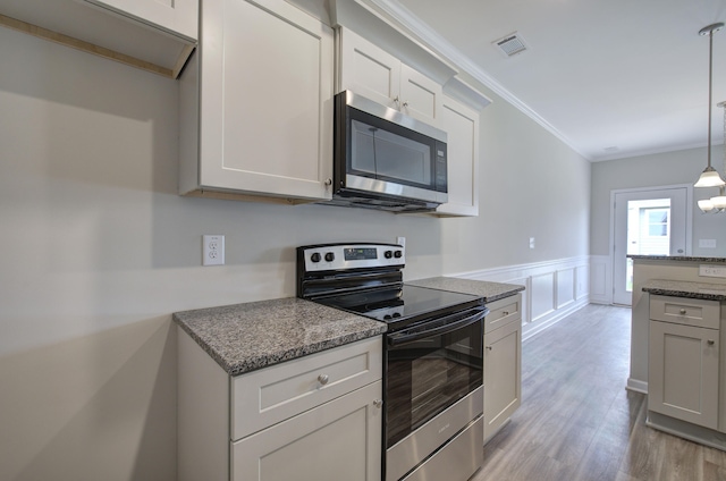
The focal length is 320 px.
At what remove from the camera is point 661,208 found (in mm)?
5270

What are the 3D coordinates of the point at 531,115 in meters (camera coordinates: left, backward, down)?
(-2.02, -3.83, -1.50)

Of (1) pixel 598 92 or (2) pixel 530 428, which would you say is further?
(1) pixel 598 92

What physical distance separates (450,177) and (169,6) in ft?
5.49

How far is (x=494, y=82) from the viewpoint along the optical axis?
10.2ft

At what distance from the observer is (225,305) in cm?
141

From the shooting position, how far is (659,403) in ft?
6.80

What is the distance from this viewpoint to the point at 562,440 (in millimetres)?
1971

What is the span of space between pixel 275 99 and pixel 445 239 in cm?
177

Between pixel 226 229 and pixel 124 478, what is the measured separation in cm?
101

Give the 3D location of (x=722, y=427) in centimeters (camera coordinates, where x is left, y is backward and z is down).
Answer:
(-210, -187, 109)

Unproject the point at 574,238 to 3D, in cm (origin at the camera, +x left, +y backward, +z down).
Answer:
(-344, -520, -3)

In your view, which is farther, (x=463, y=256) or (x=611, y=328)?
(x=611, y=328)

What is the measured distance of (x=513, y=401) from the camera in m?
2.05

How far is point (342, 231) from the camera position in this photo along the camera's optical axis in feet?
6.04

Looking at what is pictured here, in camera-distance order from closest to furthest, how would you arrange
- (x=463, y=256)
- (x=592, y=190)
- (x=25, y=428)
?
(x=25, y=428)
(x=463, y=256)
(x=592, y=190)

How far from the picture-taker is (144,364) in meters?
1.24

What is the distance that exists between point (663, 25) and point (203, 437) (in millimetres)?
3634

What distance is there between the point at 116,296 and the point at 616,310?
6530mm

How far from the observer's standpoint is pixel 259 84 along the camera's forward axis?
1.21 meters

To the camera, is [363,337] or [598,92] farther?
[598,92]

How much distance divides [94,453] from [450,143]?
2.31 metres

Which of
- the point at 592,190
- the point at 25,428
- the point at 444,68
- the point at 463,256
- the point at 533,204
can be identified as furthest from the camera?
the point at 592,190
